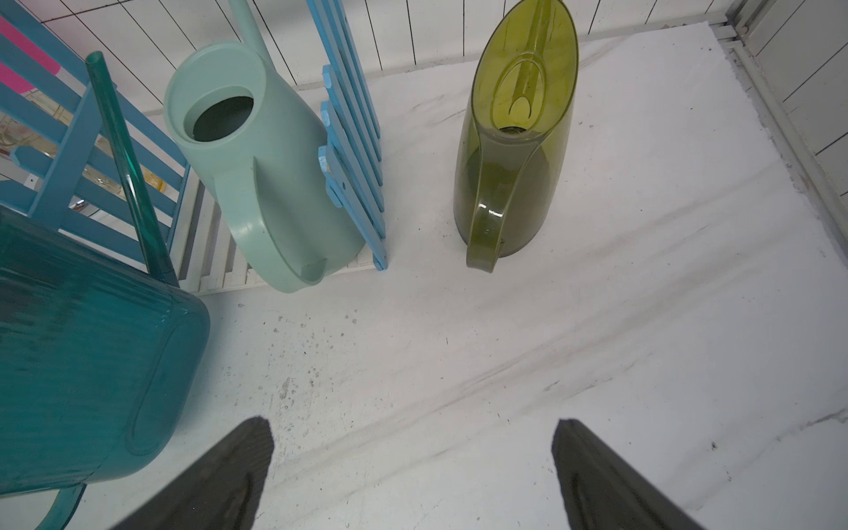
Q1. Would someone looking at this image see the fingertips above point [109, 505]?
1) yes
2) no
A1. 1) yes

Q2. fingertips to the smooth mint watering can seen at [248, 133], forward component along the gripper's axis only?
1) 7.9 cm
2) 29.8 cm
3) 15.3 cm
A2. 3) 15.3 cm

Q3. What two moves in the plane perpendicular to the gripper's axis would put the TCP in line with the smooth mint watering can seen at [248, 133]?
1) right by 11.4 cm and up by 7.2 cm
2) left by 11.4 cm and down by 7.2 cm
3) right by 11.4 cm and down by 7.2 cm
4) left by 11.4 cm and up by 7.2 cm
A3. 4) left by 11.4 cm and up by 7.2 cm

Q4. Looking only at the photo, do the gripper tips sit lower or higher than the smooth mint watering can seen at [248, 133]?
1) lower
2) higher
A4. 1) lower

